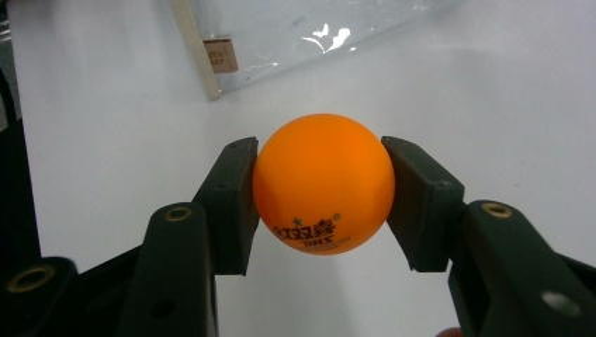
The estimated depth of the orange ping-pong ball at pixel x=324, y=184 from the camera is 8.2 cm.
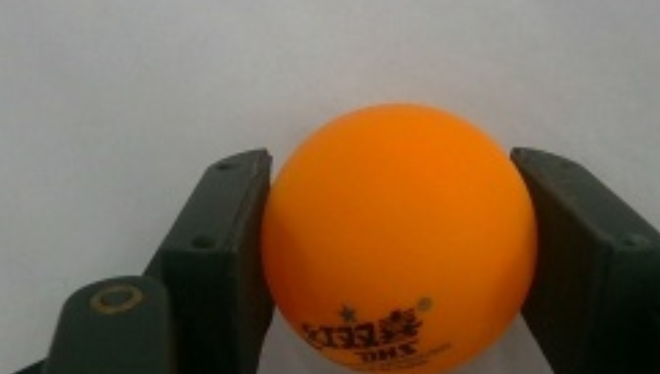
The estimated depth of point x=399, y=241 from the camera is 7.6 cm.
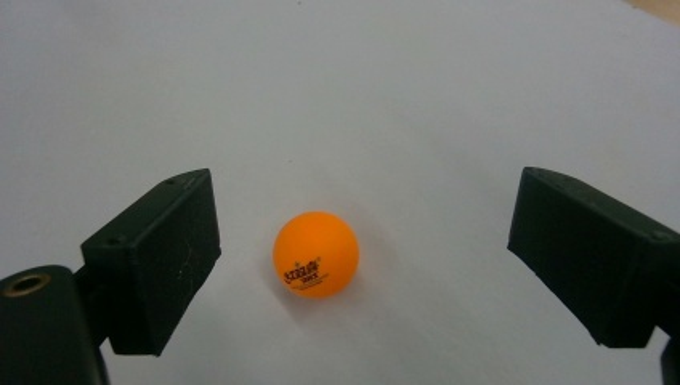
The estimated depth of the ball at pixel x=315, y=254 from the camera is 14.5 cm.
